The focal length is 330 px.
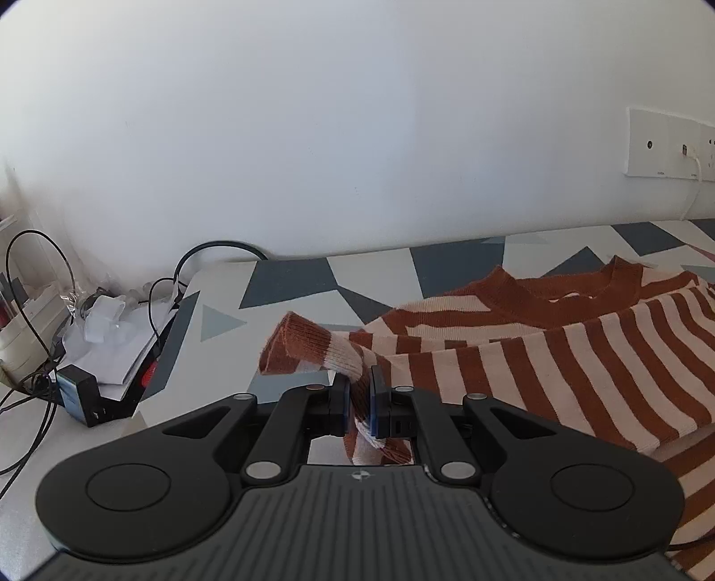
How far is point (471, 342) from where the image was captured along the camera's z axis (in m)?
0.230

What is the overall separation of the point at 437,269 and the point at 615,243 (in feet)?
0.737

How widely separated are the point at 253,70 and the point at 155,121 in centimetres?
13.6

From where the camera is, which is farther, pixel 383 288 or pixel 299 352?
pixel 383 288

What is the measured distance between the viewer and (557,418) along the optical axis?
16.4 centimetres

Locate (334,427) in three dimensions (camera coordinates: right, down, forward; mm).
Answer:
(-8, 41, 98)

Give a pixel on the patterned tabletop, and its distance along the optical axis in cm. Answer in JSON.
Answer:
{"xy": [286, 281], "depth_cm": 36.2}

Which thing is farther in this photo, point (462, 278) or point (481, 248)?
point (481, 248)

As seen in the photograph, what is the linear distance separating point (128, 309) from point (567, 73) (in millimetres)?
627

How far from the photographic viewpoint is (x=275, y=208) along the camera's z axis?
14.42 inches

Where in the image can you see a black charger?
(78, 393)

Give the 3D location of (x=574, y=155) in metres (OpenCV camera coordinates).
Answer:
(0.248, -0.160, 0.303)

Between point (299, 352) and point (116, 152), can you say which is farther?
point (116, 152)

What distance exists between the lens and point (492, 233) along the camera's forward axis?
1.204ft

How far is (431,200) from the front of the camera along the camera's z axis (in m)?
0.353

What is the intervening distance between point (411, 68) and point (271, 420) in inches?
12.92

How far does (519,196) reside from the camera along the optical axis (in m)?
0.340

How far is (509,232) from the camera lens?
36.5 centimetres

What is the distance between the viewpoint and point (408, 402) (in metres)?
0.101

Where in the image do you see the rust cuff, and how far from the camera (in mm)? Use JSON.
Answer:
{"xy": [295, 344], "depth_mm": 126}
